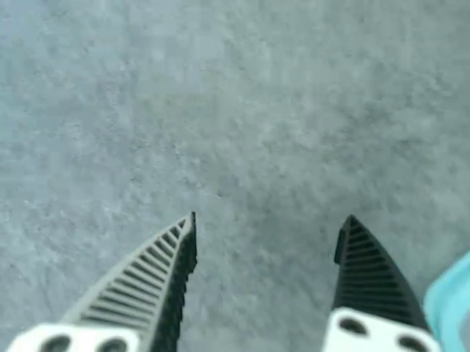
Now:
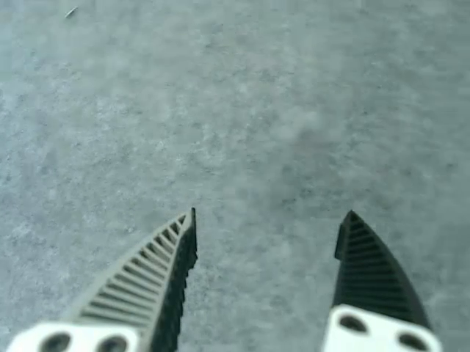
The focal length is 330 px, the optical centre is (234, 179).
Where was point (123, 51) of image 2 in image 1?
out of view
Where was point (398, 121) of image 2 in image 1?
out of view
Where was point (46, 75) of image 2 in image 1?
out of view
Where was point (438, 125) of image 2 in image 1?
out of view
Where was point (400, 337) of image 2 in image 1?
on the gripper
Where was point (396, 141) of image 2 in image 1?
out of view
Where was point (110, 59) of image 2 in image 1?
out of view
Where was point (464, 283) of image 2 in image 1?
out of view
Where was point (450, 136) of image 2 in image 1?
out of view
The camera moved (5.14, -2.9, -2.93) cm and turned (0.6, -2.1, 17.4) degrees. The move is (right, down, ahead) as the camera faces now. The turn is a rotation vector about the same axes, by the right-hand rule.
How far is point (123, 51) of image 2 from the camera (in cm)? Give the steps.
Same point in image 1: out of view, so can't triangulate
Estimated depth ≈ 22.9 cm
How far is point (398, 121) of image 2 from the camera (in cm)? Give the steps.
Same point in image 1: out of view, so can't triangulate
Estimated depth ≈ 21.6 cm
